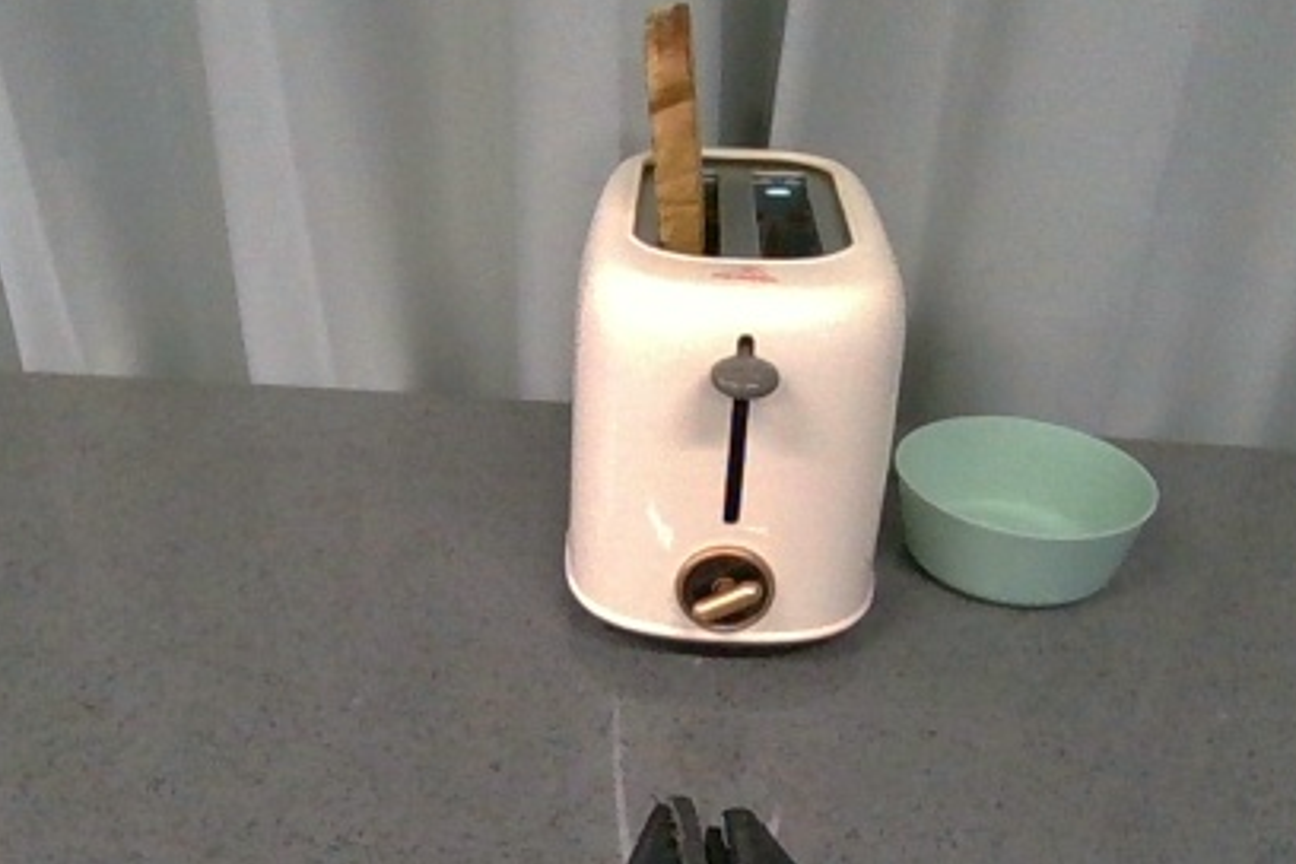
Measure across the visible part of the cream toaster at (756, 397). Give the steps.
True size ≈ 12.3 cm
Opposite edges: (577, 389), (894, 404)
Size in the image = √((894 − 577)² + (404 − 389)²) = 317 px
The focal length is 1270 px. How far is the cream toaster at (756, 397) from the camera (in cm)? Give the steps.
Depth = focal length × true size / size in the image = 1270 × 12.3 / 317 = 49.3 cm
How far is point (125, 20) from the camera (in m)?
0.684
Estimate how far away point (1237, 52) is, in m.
0.625
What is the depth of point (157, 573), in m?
0.599
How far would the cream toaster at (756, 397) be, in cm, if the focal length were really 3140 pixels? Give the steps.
Depth = focal length × true size / size in the image = 3140 × 12.3 / 317 = 121.8 cm
